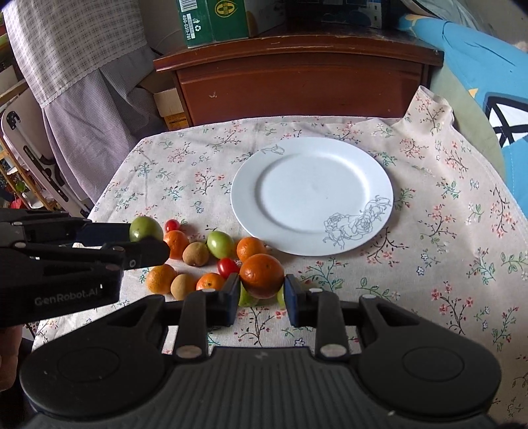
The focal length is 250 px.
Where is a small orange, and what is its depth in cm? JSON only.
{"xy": [177, 240], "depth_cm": 25.9}
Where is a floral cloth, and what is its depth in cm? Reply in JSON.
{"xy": [448, 256], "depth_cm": 21.2}
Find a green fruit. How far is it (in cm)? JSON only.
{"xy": [144, 227], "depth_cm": 16.7}
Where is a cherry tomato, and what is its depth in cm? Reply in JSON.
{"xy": [226, 265], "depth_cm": 23.9}
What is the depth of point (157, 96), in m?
0.53
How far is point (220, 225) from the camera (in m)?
0.29
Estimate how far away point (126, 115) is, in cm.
52.2
